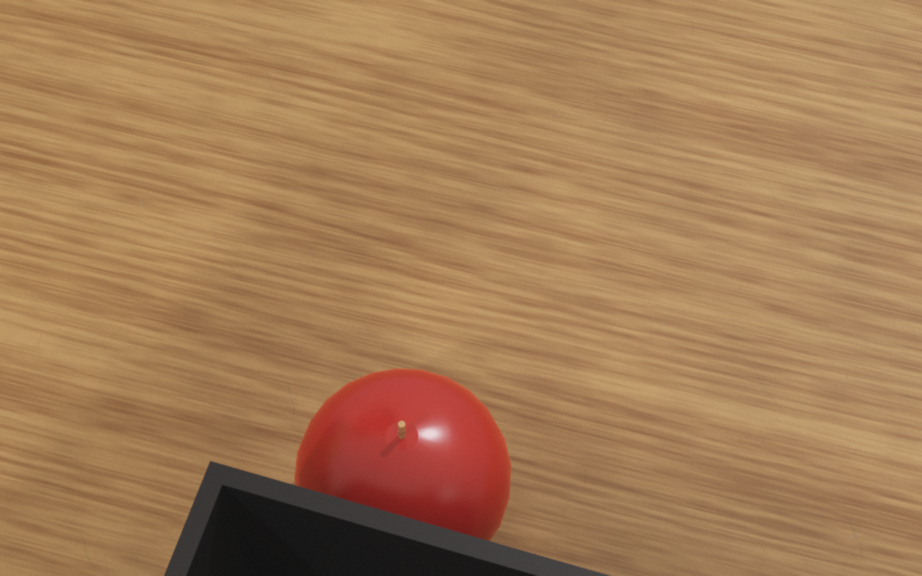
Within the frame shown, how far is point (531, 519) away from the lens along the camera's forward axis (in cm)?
63.9

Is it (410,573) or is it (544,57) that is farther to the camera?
(544,57)

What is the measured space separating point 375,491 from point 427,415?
0.034 m

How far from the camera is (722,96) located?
740 millimetres

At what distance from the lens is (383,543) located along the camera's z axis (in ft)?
1.701

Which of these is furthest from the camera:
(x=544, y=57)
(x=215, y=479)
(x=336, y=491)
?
(x=544, y=57)

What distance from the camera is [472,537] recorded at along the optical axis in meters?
0.508

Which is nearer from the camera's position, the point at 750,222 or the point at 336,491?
the point at 336,491

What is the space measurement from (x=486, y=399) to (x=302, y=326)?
0.084m

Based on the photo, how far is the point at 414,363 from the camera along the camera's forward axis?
671 millimetres

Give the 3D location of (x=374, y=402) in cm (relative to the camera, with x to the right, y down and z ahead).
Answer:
(-3.1, 4.1, 58.3)

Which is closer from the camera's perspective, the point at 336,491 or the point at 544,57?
the point at 336,491

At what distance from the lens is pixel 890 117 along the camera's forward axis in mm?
736

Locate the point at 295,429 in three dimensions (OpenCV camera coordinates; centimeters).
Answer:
(-6.7, 5.7, 65.6)

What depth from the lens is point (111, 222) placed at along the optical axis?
27.61 inches

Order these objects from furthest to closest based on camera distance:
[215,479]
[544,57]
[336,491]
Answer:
[544,57]
[336,491]
[215,479]

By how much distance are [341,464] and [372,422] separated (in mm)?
18

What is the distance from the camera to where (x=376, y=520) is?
51.0 centimetres

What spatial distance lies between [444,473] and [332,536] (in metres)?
0.059

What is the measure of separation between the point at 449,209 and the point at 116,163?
5.87 inches

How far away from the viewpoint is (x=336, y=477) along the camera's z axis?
57.4 centimetres

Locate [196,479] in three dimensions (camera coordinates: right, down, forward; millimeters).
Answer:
(-105, 76, 644)

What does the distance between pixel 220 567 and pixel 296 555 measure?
0.090ft
